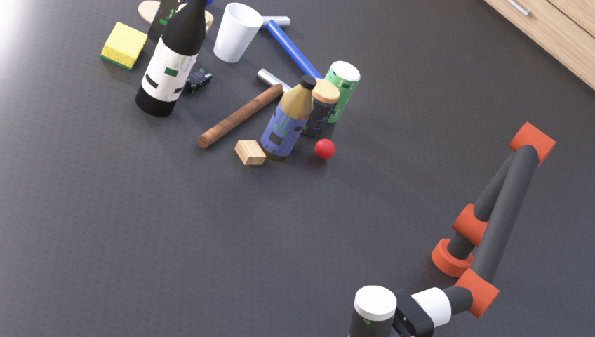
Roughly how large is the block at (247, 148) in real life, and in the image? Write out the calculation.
Actual size ≈ 5.5 cm
Opposite edges: (242, 140), (257, 164)
Apparent size = √((257 - 242)² + (164 - 140)²) = 28 px
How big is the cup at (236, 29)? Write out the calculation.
Actual size ≈ 12.4 cm
Opposite edges: (222, 59), (248, 7)
Apparent size = √((248 - 222)² + (59 - 7)²) = 58 px
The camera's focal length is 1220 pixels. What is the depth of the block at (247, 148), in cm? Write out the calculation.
Distance = focal length × actual size / apparent size = 1220 × 5.5 / 28 = 239.6 cm
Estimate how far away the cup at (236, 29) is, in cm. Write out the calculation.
Distance = focal length × actual size / apparent size = 1220 × 12.4 / 58 = 260.8 cm
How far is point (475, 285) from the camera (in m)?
2.054
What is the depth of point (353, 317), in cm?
195.4
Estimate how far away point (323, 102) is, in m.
2.468
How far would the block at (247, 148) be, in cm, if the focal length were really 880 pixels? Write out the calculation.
Distance = focal length × actual size / apparent size = 880 × 5.5 / 28 = 172.9 cm
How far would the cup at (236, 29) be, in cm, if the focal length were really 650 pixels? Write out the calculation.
Distance = focal length × actual size / apparent size = 650 × 12.4 / 58 = 139.0 cm
